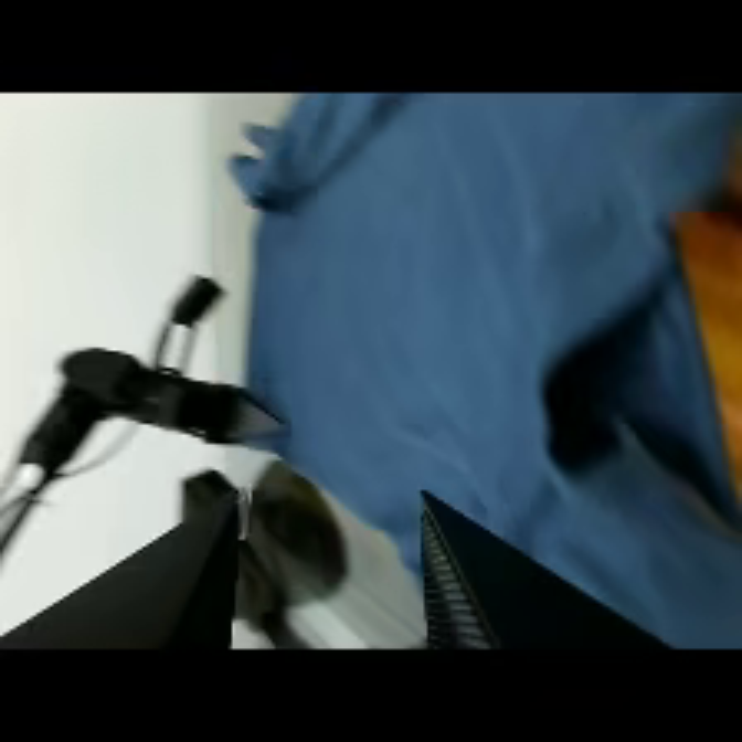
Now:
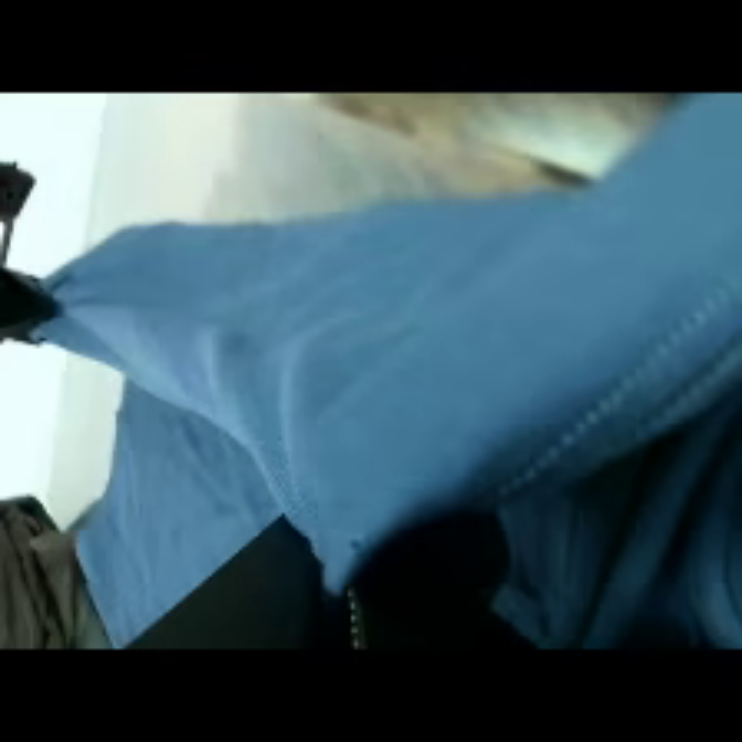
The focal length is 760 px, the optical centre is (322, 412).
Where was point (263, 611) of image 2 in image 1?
on the gripper
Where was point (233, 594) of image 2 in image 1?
on the gripper
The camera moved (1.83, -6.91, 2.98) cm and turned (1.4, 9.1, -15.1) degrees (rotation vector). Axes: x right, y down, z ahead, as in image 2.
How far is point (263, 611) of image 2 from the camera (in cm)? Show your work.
Match in image 1: it moves with the camera, so can't triangulate
Depth by eye: about 10.7 cm
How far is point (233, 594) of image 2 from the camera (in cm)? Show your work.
Match in image 1: it moves with the camera, so can't triangulate
Depth by eye: about 11.3 cm
